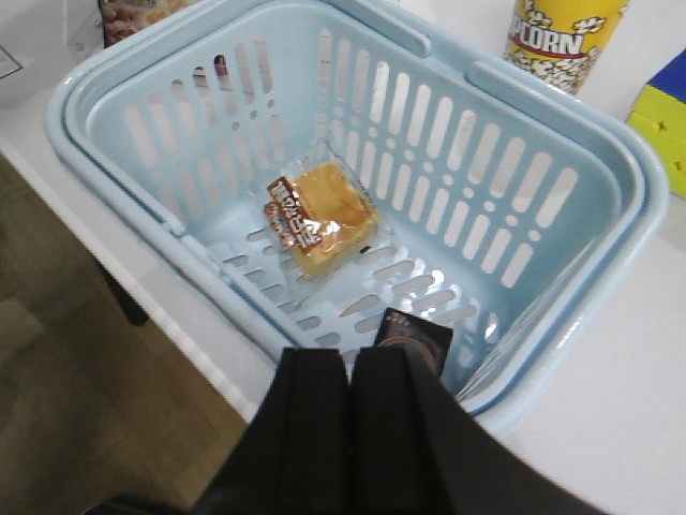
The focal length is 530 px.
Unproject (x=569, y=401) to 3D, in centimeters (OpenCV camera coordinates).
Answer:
(17.3, 11.8, 40.0)

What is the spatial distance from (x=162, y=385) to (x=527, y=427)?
988 millimetres

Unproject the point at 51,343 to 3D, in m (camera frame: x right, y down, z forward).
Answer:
(-0.679, 0.233, 1.257)

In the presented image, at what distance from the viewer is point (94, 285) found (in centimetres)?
134.5

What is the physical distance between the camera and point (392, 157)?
1.403 feet

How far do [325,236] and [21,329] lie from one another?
1161mm

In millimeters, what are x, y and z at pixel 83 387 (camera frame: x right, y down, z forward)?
(-576, 320, 1195)

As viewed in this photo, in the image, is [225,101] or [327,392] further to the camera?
[225,101]

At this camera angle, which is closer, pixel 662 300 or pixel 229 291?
pixel 229 291

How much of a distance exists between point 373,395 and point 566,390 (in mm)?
361

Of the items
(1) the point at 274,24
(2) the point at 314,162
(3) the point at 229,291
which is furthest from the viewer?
(2) the point at 314,162

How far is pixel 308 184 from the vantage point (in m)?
0.434

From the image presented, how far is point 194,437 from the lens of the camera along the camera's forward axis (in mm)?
1133

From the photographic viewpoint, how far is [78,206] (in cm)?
49.4

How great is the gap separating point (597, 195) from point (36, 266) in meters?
1.422

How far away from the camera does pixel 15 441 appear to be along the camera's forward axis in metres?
1.125

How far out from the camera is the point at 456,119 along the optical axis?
36.0 centimetres

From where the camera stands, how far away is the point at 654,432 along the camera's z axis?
15.24 inches

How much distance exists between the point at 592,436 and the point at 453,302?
0.137 m

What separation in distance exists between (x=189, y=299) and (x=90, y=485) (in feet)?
2.822

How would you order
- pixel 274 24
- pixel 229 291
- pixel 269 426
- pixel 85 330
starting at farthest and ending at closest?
pixel 85 330 → pixel 274 24 → pixel 229 291 → pixel 269 426

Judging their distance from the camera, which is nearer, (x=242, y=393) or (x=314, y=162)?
(x=242, y=393)

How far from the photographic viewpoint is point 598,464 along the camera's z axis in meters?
0.374
